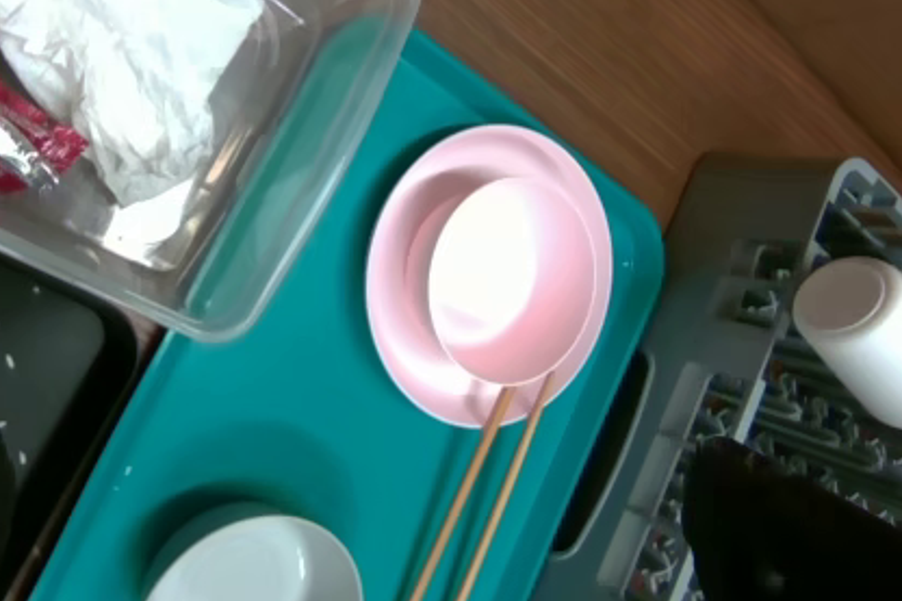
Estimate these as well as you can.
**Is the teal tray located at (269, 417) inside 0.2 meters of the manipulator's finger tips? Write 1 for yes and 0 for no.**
0

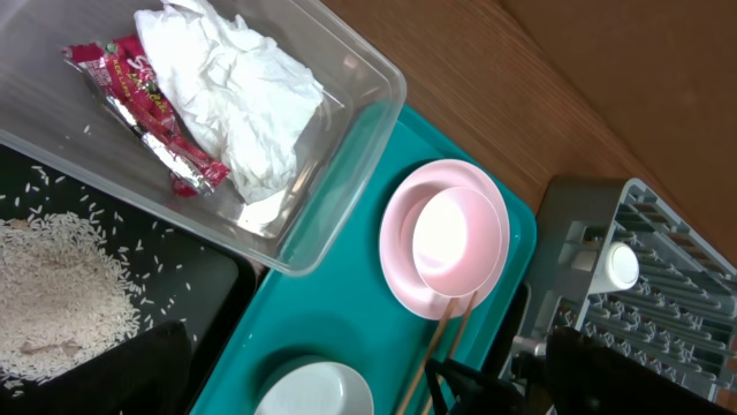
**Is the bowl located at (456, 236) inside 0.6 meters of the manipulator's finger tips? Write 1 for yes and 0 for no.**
1

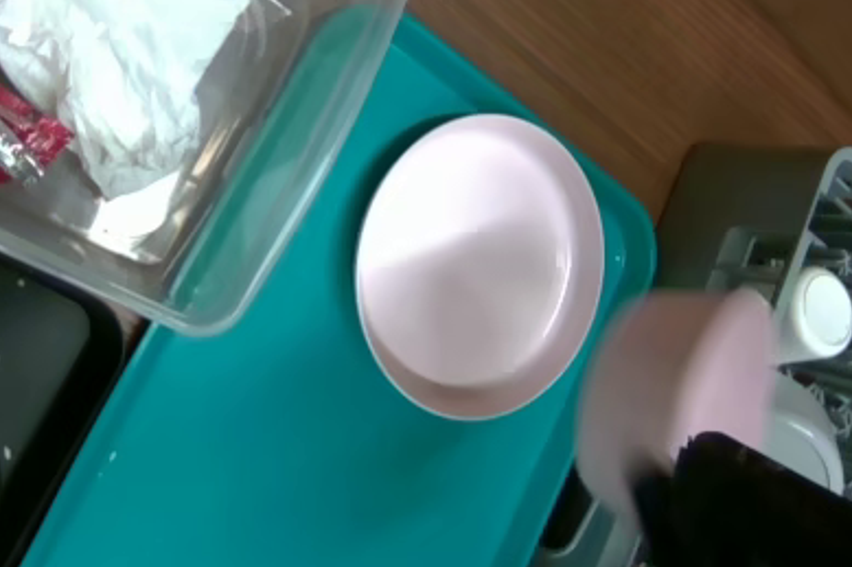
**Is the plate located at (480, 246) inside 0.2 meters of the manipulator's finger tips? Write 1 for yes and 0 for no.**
0

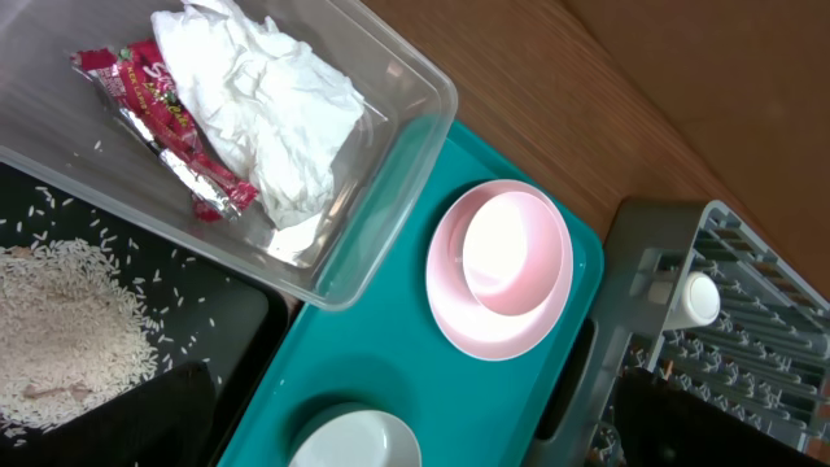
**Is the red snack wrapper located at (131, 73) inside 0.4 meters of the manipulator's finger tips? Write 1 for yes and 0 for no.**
1

